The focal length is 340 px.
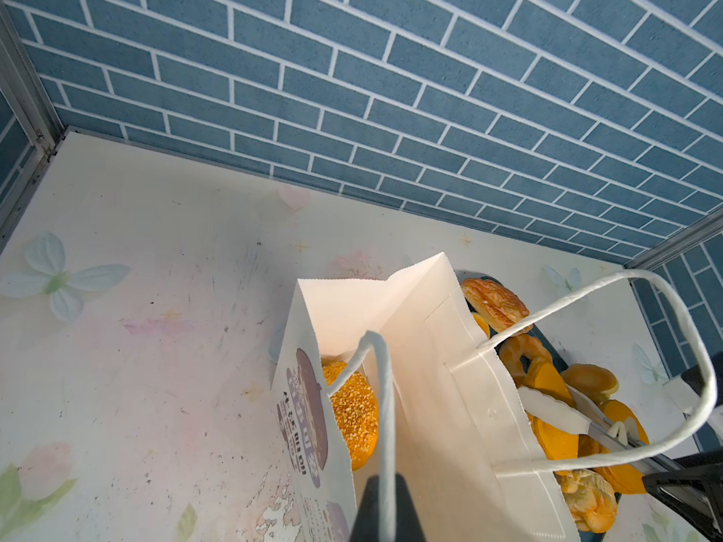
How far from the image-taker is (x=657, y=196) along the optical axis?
0.65m

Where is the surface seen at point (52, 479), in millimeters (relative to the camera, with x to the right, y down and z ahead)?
(-295, 187, 335)

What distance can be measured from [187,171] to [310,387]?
1.530 ft

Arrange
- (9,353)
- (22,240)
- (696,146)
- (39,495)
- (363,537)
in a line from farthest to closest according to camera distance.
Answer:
(696,146) → (22,240) → (9,353) → (39,495) → (363,537)

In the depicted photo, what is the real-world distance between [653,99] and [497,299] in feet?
1.18

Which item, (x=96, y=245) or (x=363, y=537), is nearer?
(x=363, y=537)

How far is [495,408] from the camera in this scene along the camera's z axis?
24.7 cm

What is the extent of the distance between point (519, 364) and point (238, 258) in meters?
0.46

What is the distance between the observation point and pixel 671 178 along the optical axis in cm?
61.1

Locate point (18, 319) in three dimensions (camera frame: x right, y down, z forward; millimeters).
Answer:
(-374, 50, 397)

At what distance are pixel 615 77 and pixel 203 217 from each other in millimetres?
623

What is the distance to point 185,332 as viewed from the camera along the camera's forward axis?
43.6 centimetres

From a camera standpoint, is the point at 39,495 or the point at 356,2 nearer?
the point at 39,495

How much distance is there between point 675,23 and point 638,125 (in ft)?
0.46

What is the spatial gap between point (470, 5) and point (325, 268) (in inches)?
14.70

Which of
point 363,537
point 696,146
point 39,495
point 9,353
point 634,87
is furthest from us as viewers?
point 696,146

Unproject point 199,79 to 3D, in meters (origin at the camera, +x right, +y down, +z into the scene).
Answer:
(-0.216, -0.241, 0.494)

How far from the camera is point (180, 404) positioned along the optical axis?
39.4 centimetres

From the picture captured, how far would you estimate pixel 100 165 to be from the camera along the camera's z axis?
1.726 feet

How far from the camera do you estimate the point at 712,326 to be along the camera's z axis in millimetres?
659

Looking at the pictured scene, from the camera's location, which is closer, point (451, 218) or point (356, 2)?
point (356, 2)

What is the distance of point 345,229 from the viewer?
23.87 inches

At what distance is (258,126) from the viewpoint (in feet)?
1.77
